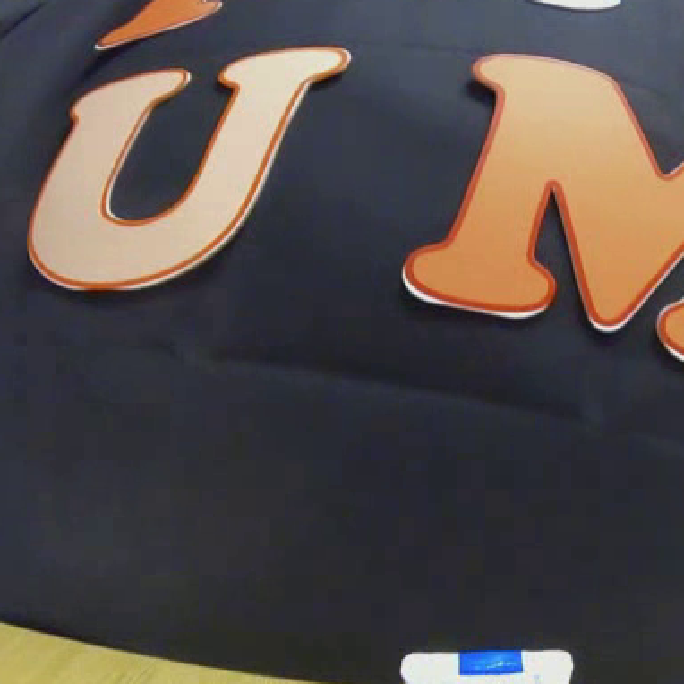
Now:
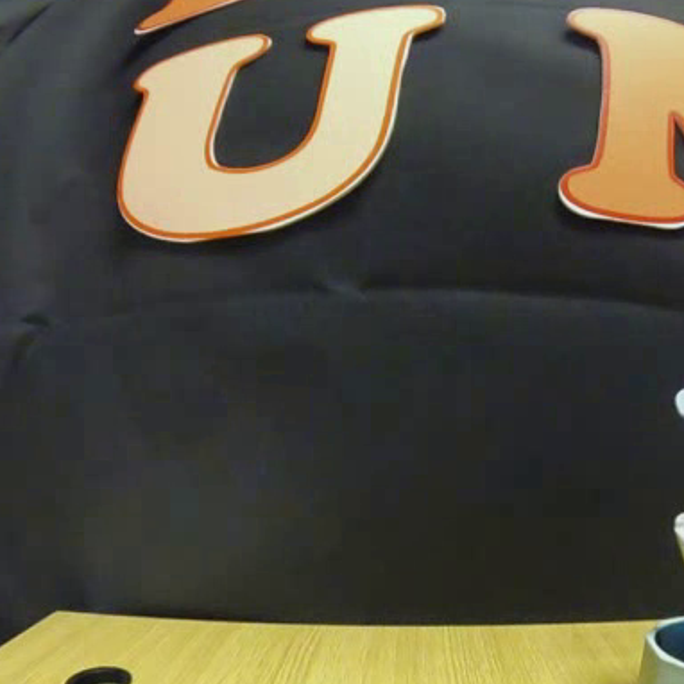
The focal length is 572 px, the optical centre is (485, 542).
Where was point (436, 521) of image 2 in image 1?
[255, 583]
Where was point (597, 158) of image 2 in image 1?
[452, 234]
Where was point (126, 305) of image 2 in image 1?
[20, 345]
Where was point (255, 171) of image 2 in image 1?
[137, 223]
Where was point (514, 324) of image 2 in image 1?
[343, 407]
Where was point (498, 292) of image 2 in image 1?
[332, 374]
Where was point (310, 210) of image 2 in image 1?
[172, 273]
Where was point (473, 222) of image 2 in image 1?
[320, 300]
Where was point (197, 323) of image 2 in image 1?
[72, 372]
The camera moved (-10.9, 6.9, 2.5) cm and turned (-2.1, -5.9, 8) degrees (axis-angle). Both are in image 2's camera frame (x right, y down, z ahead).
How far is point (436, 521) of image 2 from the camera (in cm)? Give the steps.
In image 1: (255, 583)
Lens distortion: too large to triangulate
Depth ~ 48.8 cm
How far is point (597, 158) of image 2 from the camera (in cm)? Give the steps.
In image 1: (452, 234)
Lens distortion: too large to triangulate
Depth ~ 36.3 cm
